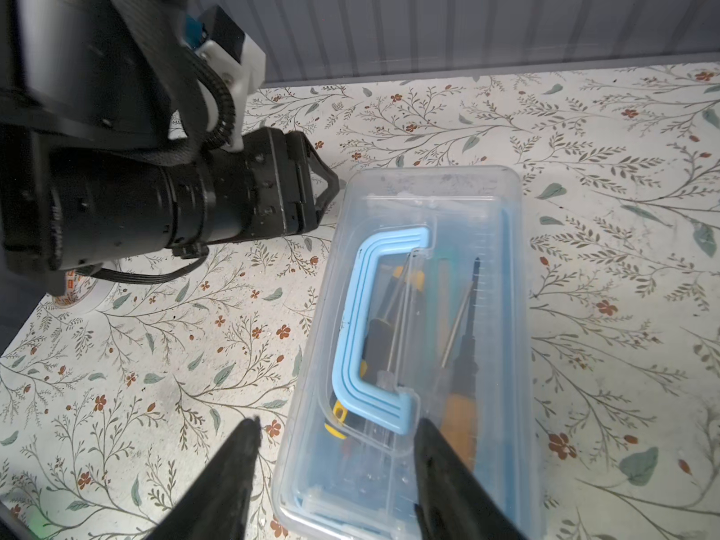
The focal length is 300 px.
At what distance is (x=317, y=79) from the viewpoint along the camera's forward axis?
1.997 ft

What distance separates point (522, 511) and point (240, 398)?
26.8cm

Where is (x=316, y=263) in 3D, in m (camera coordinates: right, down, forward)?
(-0.059, -0.009, 0.389)

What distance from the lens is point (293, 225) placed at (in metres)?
0.203

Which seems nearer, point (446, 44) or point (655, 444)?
point (655, 444)

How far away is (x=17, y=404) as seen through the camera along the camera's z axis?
0.386 meters

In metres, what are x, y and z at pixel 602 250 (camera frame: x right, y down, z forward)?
(0.243, -0.019, 0.327)

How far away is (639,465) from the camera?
250 millimetres

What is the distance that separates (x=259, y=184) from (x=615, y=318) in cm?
32.9

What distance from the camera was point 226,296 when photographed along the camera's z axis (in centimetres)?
39.4

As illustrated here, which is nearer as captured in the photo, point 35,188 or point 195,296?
point 35,188

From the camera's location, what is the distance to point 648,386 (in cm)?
27.1

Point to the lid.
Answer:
(471, 209)

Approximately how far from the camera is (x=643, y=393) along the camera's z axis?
0.269m

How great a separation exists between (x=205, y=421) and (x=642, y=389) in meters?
0.412

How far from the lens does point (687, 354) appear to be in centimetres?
27.6

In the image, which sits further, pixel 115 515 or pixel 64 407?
pixel 64 407

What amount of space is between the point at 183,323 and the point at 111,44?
0.356 metres
